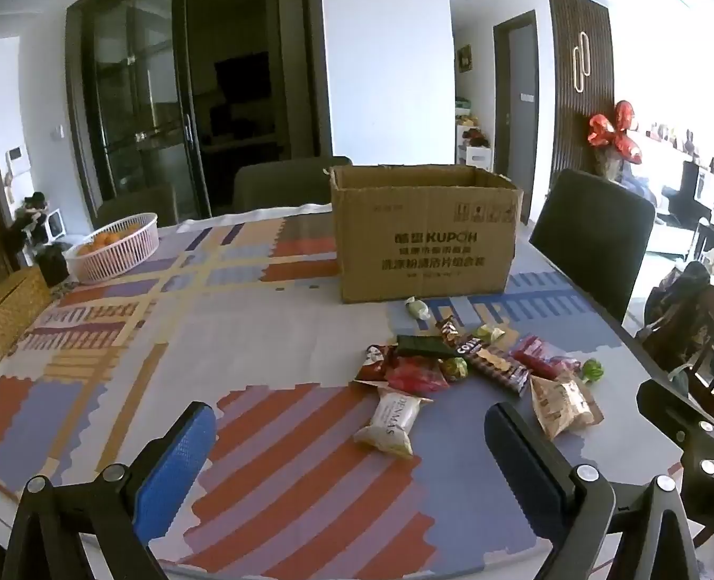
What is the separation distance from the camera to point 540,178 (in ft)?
7.896

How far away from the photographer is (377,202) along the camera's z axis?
35.1 cm

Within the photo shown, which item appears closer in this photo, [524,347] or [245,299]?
[524,347]

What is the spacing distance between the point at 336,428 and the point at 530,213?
3009 millimetres

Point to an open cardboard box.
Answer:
(426, 233)

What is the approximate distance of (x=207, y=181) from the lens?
5.447 feet

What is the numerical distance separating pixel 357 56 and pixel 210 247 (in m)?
1.195

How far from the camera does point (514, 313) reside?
1.275ft

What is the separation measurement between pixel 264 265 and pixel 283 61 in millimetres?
1455

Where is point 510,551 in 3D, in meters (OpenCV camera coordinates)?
(0.106, 0.174, 0.149)

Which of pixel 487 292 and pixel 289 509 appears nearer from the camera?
pixel 289 509

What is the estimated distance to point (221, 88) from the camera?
4.668ft

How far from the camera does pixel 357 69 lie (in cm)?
126.1

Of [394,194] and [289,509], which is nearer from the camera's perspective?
[289,509]

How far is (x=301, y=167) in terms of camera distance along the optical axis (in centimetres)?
92.0

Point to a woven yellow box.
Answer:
(2,318)

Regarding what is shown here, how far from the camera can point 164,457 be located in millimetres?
67

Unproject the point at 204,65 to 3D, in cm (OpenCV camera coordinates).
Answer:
(-81.5, -124.6, 132.2)

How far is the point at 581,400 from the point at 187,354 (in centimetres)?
42.1
